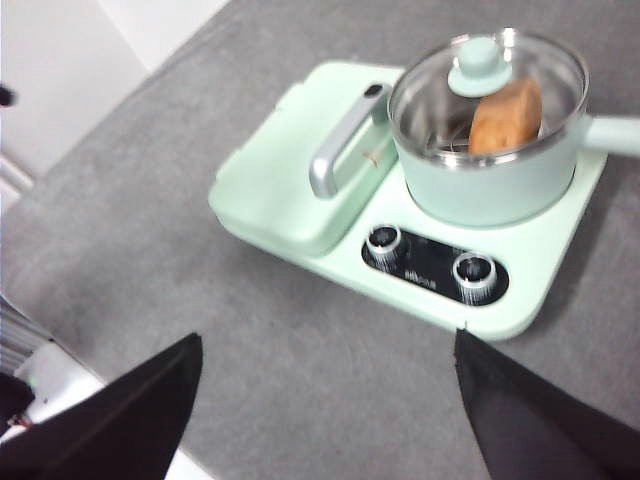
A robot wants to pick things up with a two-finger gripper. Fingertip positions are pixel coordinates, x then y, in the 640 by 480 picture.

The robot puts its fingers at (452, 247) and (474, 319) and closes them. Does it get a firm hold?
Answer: No

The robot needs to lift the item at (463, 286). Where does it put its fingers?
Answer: [[441, 281], [509, 275]]

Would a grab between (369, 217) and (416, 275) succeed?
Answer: Yes

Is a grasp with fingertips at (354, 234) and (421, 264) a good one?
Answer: Yes

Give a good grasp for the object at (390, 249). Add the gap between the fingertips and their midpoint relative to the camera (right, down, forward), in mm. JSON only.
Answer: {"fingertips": [[365, 229], [412, 264]], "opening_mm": 64, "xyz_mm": [56, 7, 419]}

